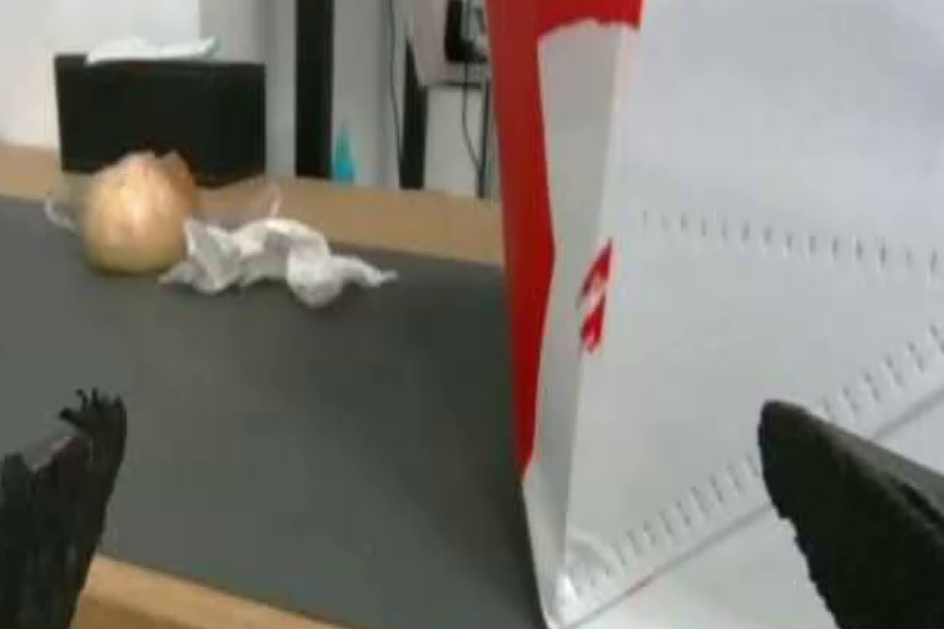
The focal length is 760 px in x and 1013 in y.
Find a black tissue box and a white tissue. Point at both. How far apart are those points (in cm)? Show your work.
Black tissue box: at (201, 108), depth ≈ 81.9 cm
White tissue: at (273, 246), depth ≈ 50.5 cm
Gap across the image ≈ 20.6 cm
Depth gap = 81.9 - 50.5 = 31.4 cm
Distance = sqrt(gap across the image^2 + depth gap^2) = sqrt(20.6^2 + 31.4^2) = 37.6 cm
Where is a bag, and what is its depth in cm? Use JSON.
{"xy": [816, 100], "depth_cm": 17.7}
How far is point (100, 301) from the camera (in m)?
0.48
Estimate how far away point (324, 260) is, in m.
0.51
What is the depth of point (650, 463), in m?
0.20
